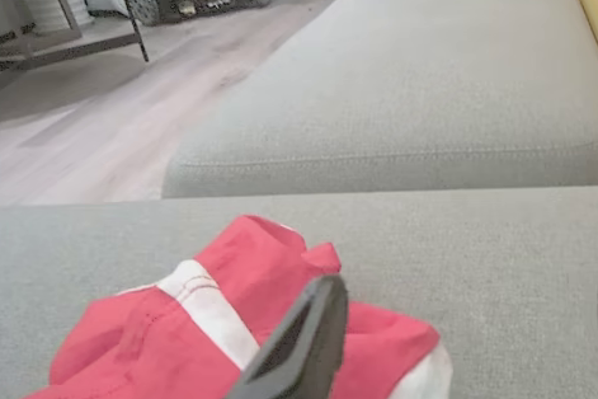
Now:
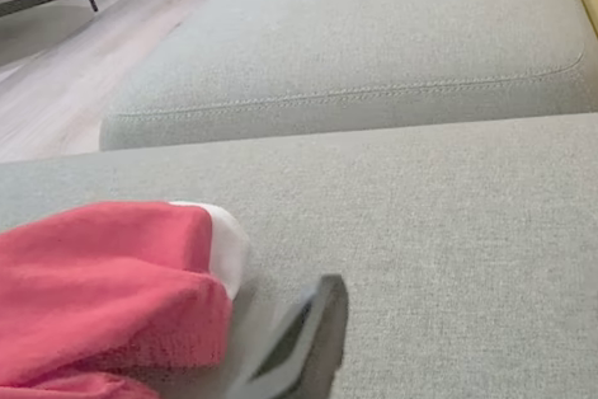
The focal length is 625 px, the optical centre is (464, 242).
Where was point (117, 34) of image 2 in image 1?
[166, 84]
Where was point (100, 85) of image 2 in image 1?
[149, 131]
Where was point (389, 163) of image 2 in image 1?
[439, 223]
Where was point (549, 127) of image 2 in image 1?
[583, 197]
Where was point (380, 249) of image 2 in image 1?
[434, 300]
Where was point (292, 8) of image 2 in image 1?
[345, 74]
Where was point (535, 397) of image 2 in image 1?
out of view
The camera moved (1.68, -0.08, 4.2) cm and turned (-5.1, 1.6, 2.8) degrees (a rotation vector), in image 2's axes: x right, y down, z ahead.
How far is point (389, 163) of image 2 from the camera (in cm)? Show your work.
In image 1: (439, 223)
Lens distortion: small
Without the rotation = (439, 223) rotated by (5.1, -1.6, -2.8) degrees = (419, 169)
Disparity in x = 419 - 389 = 30 px
Pixels from centre = 419 - 464 = -45 px
Depth = (focal length × move right - pixels from centre × move ahead) / disparity = (625 × 1.68 - (-45) × 4.2) / 30 = (1050 - (-189)) / 30 = 1239 / 30 = 41.3 cm
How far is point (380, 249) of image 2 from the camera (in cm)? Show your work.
In image 1: (434, 300)
Lens distortion: small
Without the rotation = (434, 300) rotated by (5.1, -1.6, -2.8) degrees = (418, 246)
Disparity in x = 418 - 380 = 38 px
Pixels from centre = 418 - 464 = -46 px
Depth = (focal length × move right - pixels from centre × move ahead) / disparity = (625 × 1.68 - (-46) × 4.2) / 38 = (1050 - (-193.2)) / 38 = 1243.2 / 38 = 32.7 cm
